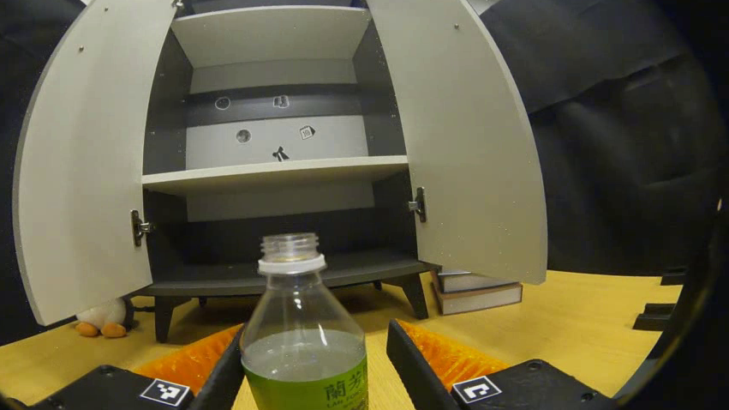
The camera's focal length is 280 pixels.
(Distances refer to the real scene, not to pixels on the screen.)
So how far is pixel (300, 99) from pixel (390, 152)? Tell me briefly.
Going straight from pixel (300, 99) to pixel (390, 152) covers 30.8 cm.
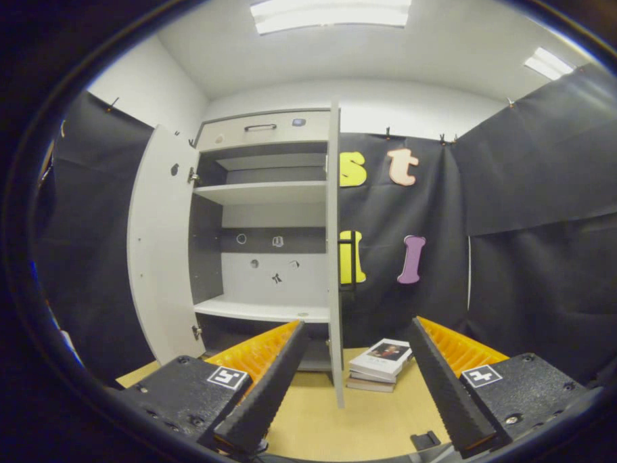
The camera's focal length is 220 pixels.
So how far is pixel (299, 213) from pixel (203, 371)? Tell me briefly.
Going straight from pixel (299, 213) to pixel (203, 371) covers 83.1 cm.
